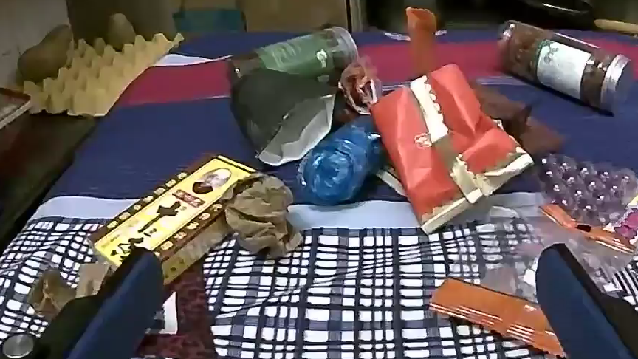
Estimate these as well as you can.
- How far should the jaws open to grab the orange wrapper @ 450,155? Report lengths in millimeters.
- That'd be about 69 millimeters.
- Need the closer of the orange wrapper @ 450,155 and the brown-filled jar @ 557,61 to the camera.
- The orange wrapper, I think.
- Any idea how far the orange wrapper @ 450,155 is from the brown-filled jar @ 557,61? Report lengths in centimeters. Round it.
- approx 21 centimeters
